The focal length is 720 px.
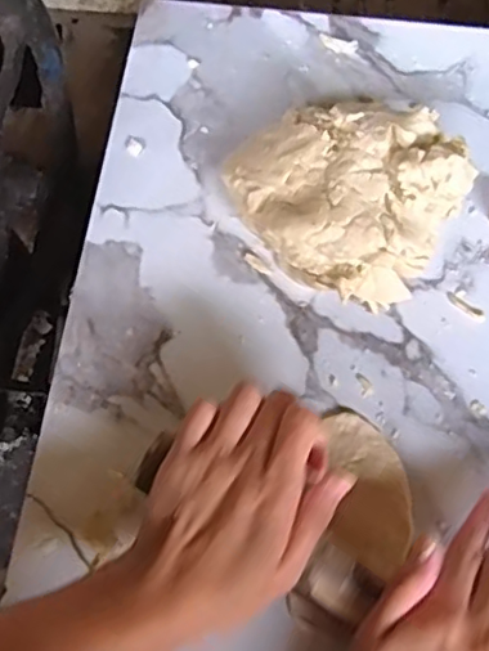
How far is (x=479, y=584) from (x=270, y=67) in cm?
35.3

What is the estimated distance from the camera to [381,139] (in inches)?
15.76

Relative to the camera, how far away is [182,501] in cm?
35.7

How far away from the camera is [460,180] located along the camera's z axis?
0.388 meters

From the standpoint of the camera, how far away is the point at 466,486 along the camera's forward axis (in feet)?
1.347

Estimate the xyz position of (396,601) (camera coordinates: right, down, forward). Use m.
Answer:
(0.070, 0.126, 0.341)

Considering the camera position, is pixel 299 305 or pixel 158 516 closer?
pixel 158 516

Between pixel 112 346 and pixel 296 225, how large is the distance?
0.136m

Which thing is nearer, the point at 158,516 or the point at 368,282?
the point at 158,516

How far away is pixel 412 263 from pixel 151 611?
240mm

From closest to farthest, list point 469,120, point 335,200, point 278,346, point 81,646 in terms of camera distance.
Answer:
point 81,646 < point 335,200 < point 278,346 < point 469,120

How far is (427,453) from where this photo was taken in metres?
0.417

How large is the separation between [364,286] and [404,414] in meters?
0.078

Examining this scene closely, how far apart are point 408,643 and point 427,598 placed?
0.021 meters

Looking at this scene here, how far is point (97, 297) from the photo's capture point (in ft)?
1.479

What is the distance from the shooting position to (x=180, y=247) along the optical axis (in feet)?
1.510

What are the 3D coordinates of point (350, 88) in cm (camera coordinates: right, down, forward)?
(7.5, -16.7, 49.6)

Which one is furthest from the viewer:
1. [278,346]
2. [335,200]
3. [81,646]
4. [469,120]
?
[469,120]

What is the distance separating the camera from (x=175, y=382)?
43.2cm

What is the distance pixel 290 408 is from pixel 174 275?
13.5cm

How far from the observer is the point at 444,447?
41.8 centimetres

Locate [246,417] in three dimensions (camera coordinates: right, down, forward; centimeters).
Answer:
(0.1, 4.6, 37.0)

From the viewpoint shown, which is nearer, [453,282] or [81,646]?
[81,646]
